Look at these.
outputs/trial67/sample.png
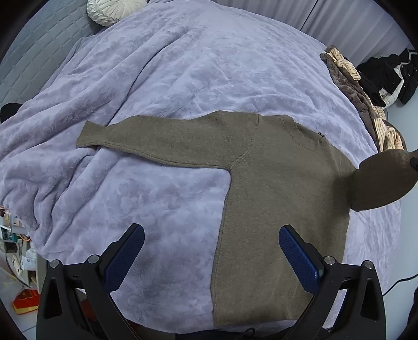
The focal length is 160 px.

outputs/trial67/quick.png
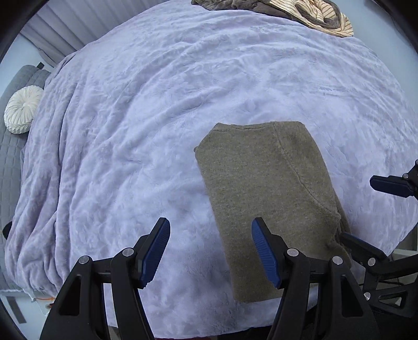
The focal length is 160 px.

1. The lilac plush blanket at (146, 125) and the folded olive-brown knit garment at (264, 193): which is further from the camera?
lilac plush blanket
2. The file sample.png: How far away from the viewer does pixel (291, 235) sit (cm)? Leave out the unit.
8.8
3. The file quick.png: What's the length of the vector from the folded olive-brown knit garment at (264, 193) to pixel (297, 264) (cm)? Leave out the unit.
16.2
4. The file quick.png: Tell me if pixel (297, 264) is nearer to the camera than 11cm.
Yes.
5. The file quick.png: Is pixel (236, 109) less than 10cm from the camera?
No.
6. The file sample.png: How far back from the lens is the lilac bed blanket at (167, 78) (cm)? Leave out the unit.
41.2
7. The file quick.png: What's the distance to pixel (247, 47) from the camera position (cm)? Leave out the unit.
32.5
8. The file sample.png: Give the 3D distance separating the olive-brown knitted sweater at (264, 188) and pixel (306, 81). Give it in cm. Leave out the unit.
48.3
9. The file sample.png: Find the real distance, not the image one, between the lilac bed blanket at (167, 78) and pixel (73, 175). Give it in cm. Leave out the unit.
37.6
